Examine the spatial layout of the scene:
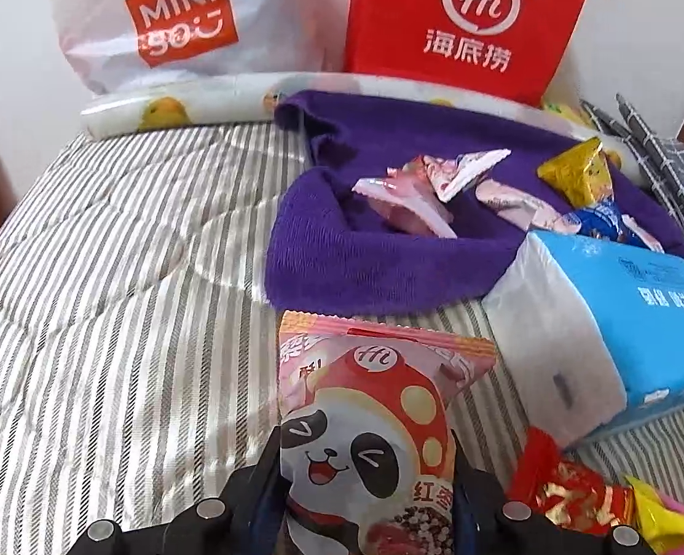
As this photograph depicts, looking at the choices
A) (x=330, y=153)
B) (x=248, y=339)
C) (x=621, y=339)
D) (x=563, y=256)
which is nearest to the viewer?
(x=621, y=339)

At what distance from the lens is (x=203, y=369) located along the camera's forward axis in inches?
5.74

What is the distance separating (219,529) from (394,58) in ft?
1.339

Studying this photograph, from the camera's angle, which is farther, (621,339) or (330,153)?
(330,153)

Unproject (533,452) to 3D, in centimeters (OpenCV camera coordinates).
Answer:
(7.1, 6.2, 11.5)

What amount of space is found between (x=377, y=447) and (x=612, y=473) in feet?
0.438

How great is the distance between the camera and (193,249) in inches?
7.83

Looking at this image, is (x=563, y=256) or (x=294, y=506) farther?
(x=563, y=256)

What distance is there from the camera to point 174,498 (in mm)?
106

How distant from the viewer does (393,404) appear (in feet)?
0.257

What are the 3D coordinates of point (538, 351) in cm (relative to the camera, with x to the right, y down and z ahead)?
(8.3, 2.9, 14.2)

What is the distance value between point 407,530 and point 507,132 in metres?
0.366

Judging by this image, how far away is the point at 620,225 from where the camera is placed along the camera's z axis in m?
0.227

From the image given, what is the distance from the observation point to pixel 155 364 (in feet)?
0.473

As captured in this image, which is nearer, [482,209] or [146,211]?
[146,211]

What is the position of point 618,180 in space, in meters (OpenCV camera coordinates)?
(0.291, -0.120, 0.319)

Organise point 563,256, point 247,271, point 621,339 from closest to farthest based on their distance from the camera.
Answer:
point 621,339
point 563,256
point 247,271

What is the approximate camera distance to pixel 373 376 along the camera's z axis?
8.2 cm

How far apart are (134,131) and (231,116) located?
0.303 feet

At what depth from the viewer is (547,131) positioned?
1.122 feet

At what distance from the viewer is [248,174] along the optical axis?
25.7 cm

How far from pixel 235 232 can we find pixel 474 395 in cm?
15.4

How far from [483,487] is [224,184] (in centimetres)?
23.5
